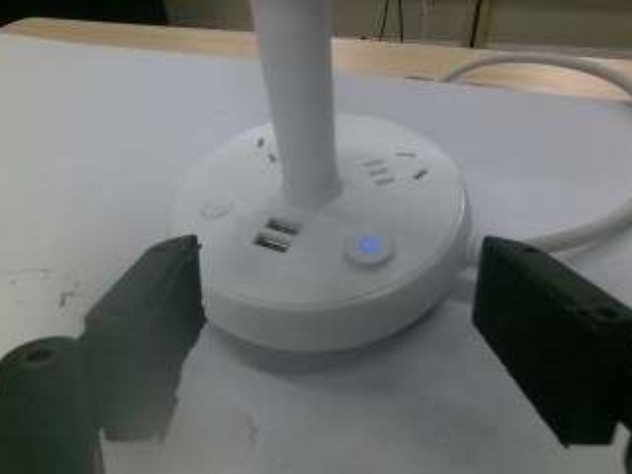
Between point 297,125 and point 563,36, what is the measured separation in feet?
4.656

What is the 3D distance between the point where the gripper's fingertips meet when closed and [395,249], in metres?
0.036

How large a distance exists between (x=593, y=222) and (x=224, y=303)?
144 mm

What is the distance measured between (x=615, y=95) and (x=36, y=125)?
14.61 inches

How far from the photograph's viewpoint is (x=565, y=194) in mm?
197

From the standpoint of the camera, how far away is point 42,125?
11.25 inches

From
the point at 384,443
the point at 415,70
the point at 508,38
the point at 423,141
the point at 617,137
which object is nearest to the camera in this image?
the point at 384,443

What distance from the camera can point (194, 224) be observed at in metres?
0.158

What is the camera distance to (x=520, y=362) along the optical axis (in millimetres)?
84

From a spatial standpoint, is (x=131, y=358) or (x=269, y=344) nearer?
(x=131, y=358)

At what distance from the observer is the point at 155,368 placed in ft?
0.245

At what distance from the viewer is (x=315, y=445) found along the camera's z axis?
0.420 ft

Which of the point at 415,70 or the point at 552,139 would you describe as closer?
the point at 552,139

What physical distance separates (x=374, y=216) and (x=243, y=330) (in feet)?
0.196

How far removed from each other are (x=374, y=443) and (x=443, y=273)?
5.7cm

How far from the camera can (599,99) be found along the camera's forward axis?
0.807 ft

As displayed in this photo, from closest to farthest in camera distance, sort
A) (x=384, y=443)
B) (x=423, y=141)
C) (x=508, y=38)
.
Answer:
(x=384, y=443), (x=423, y=141), (x=508, y=38)

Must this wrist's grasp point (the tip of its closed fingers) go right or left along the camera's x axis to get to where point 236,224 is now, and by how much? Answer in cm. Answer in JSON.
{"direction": "left", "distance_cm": 3.4}

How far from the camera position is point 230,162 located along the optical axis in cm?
18.3

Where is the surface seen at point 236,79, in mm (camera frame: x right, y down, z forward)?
(-58, -113, 305)

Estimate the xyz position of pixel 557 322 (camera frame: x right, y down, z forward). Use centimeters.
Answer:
(4.1, 1.5, 7.4)

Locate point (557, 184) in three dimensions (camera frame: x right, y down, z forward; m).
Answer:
(0.111, -0.024, 0.201)

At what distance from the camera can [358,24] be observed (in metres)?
1.353

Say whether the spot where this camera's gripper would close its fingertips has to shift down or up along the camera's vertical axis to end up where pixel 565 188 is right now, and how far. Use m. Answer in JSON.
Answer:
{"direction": "up", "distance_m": 0.031}

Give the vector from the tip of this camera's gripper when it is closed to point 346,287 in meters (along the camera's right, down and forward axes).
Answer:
(0.005, 0.007, 0.019)

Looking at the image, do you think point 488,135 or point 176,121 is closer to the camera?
point 488,135

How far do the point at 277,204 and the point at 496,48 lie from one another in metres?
1.390
